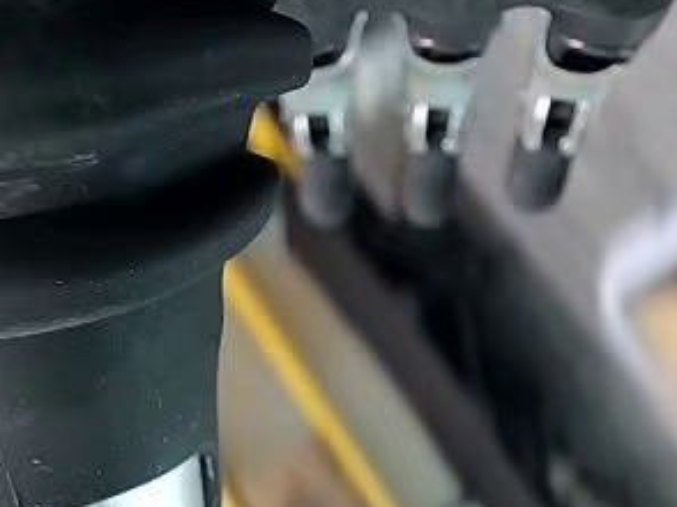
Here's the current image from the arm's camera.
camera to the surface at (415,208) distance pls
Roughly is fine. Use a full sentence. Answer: The range from the camera to the surface at (415,208) is 8 inches.
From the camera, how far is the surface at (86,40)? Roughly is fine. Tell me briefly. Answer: The surface at (86,40) sits 2 inches from the camera.
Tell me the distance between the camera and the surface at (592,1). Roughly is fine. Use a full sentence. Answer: From the lens, the surface at (592,1) is about 4 inches away.
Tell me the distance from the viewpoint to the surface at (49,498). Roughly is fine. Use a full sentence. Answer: The range from the camera to the surface at (49,498) is 3 inches.
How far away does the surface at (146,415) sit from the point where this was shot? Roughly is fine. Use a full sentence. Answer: From the lens, the surface at (146,415) is about 3 inches away.
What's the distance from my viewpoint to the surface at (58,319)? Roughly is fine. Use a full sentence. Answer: The distance from the camera to the surface at (58,319) comes out to 2 inches.
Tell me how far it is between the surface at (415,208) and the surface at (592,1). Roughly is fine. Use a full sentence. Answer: A straight line from the surface at (415,208) to the surface at (592,1) would be 4 inches long.
